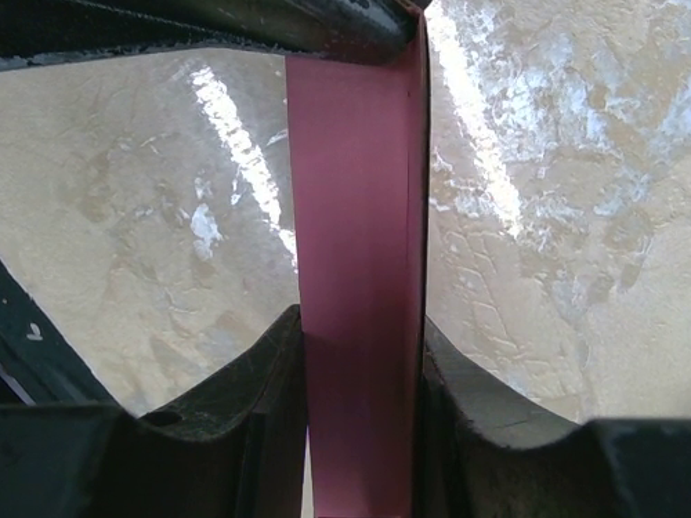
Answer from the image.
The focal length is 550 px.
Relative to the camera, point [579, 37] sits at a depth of 17 cm.
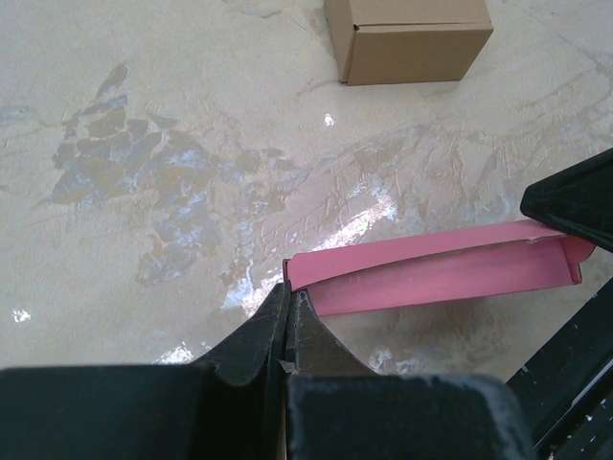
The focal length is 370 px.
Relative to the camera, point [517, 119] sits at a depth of 28 cm.
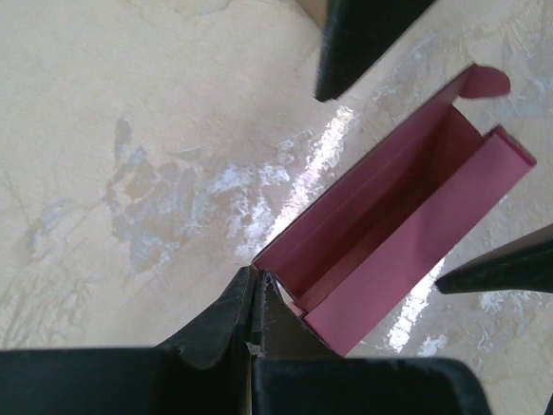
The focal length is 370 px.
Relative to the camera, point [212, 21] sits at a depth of 29 cm.
